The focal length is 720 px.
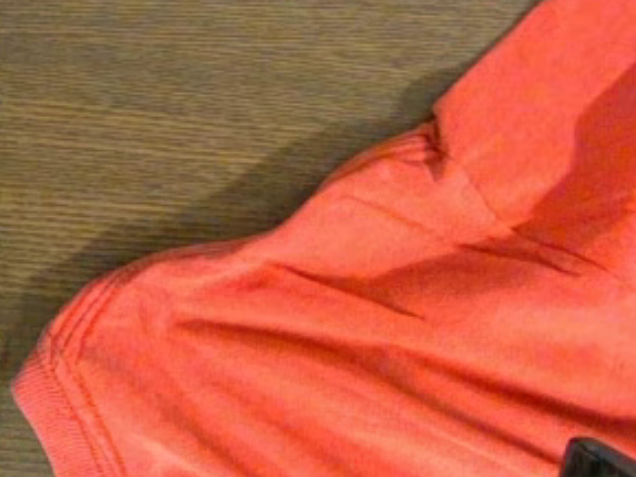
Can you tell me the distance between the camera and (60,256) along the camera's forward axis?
0.229 meters

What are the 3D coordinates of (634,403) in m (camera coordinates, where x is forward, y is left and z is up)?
(0.261, -0.106, -0.056)

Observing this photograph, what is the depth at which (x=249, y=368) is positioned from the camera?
0.233 m

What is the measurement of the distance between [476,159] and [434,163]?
15mm

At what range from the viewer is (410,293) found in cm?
24.6

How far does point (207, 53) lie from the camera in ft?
0.804

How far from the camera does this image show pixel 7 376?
223 millimetres

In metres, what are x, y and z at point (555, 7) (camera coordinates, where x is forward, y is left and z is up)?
(0.271, -0.085, 0.084)

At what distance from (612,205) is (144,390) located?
172 millimetres

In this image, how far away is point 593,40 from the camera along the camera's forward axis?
27.1cm

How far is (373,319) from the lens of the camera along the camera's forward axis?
0.793 ft

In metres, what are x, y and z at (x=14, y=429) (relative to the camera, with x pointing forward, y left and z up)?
(0.223, 0.099, -0.063)

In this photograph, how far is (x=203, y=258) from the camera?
0.228 meters

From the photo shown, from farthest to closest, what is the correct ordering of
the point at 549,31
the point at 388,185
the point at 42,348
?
the point at 549,31
the point at 388,185
the point at 42,348

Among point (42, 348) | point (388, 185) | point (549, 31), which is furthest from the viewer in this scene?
point (549, 31)

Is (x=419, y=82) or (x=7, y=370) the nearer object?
(x=7, y=370)

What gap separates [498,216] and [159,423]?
5.27 inches

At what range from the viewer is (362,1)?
10.17 inches

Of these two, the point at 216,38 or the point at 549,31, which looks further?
the point at 549,31

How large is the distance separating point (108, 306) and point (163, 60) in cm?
8.7

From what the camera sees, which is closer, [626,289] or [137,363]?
[137,363]

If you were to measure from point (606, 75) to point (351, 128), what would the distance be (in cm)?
9.4

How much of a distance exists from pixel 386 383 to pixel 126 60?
14.0 cm
